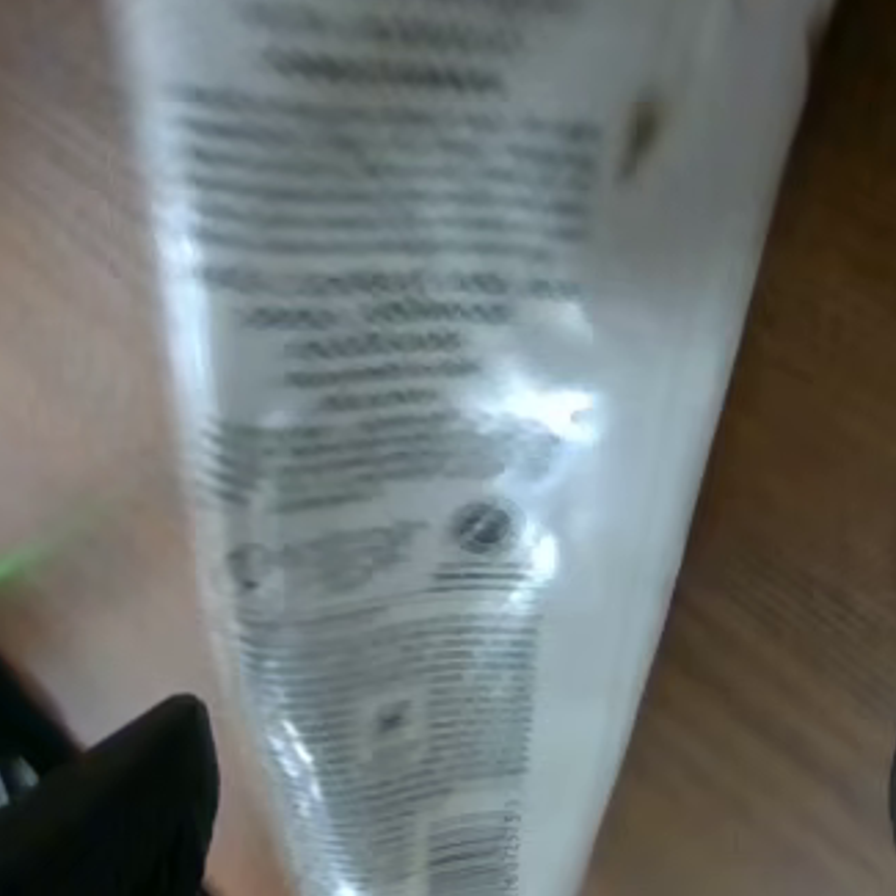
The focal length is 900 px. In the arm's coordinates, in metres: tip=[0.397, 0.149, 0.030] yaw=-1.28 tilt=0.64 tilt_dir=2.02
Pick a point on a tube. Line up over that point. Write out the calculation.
Tube: at (362, 321)
Spot straight below the gripper: (701, 569)
Offset right in the image ~ -0.022 m
Offset up in the image ~ 0.042 m
Image right, in the arm's axes = (cos(yaw), sin(yaw)) = (cos(-1.28), sin(-1.28)) = (0.287, -0.958)
Image up, in the arm's axes = (-sin(yaw), cos(yaw)) = (0.958, 0.287)
Move = offset right * image right + offset up * image up = -0.022 * (0.287, -0.958) + 0.042 * (0.958, 0.287) = (0.034, 0.033) m
Goal = tip + move = (0.397, 0.149) + (0.034, 0.033) = (0.431, 0.182) m
Distance to move = sqrt(0.034**2 + 0.033**2) = 0.047 m
Already lined up (within 0.02 m)? 0.047 >= 0.02, so no
